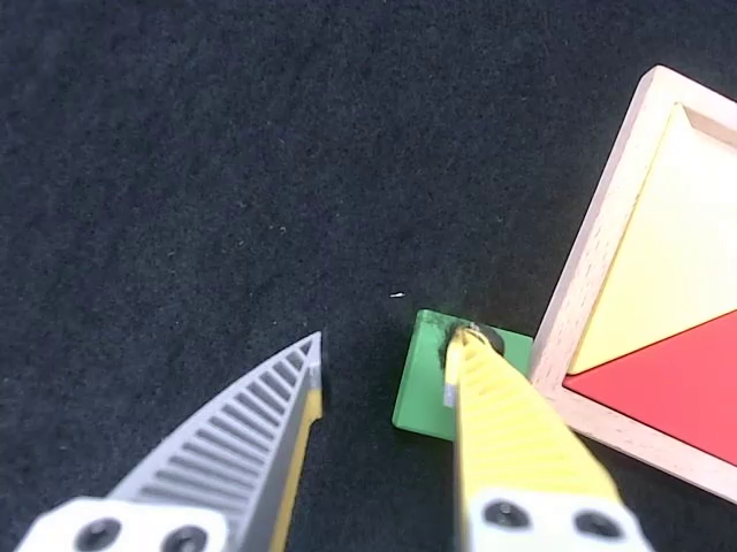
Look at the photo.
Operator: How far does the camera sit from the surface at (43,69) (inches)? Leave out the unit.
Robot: 6.3
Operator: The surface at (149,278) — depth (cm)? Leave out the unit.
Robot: 15.7
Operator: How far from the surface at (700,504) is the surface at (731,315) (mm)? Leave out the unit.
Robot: 61
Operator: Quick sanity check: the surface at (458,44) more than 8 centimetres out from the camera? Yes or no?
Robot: Yes
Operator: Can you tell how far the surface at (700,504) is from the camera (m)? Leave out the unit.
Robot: 0.165
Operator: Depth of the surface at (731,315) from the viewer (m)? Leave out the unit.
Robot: 0.169
